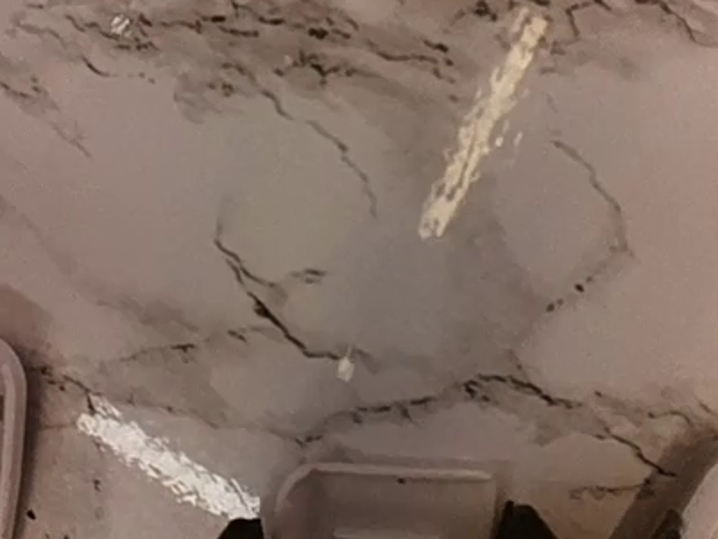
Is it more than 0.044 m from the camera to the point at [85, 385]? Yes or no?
yes

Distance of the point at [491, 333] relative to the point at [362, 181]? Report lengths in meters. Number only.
0.033

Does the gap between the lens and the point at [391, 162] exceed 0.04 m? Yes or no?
yes

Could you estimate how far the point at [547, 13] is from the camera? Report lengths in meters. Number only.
0.100

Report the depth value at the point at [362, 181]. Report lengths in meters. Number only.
0.103

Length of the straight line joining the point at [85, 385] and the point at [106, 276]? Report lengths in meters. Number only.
0.021

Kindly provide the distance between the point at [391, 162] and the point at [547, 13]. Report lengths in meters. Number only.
0.040

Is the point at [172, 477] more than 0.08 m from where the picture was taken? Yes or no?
yes

